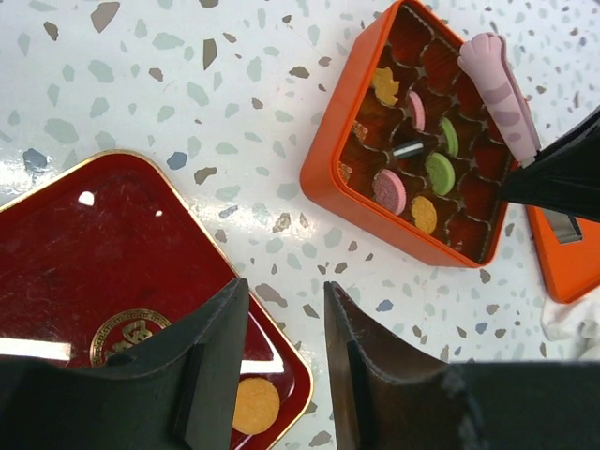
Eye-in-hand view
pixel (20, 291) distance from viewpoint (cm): 23
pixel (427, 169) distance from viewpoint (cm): 34
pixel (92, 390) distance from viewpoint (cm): 4
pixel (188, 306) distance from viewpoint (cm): 27
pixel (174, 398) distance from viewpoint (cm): 6
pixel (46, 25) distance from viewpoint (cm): 24
